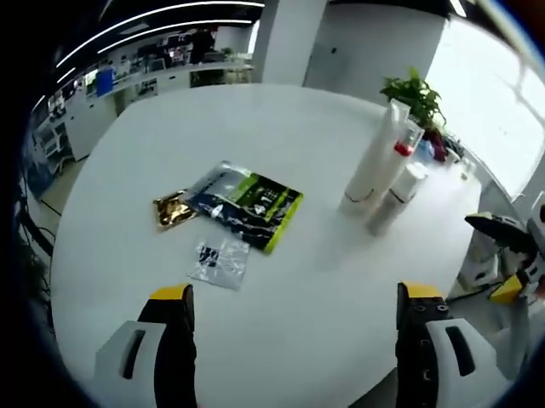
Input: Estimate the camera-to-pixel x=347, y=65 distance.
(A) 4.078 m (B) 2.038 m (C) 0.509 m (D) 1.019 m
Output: (B) 2.038 m
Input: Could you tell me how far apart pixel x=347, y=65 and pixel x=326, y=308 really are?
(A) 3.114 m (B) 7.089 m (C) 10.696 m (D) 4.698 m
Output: (A) 3.114 m
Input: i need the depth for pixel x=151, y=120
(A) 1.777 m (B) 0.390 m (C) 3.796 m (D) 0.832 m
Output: (B) 0.390 m
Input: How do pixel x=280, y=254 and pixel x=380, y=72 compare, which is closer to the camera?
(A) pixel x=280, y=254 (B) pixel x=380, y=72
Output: (A) pixel x=280, y=254
